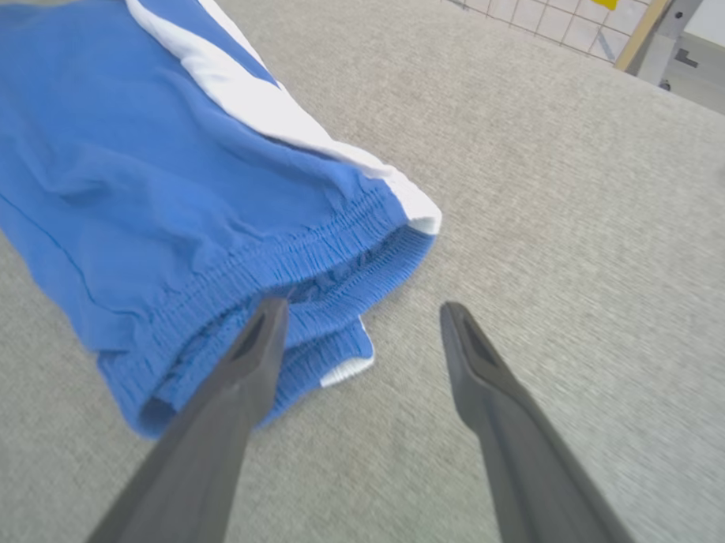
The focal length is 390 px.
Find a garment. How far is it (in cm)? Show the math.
Location: (159, 173)
Edge pixels: (35, 280), (300, 107)
Size in the image = sqrt((300 - 35)^2 + (280 - 107)^2) = 316 px
Actual size ≈ 13.7 cm
Depth = focal length * actual size / size in the image = 390 * 13.7 / 316 = 16.9 cm
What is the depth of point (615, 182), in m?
0.20
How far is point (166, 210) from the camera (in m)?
0.15
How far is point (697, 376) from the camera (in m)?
0.15
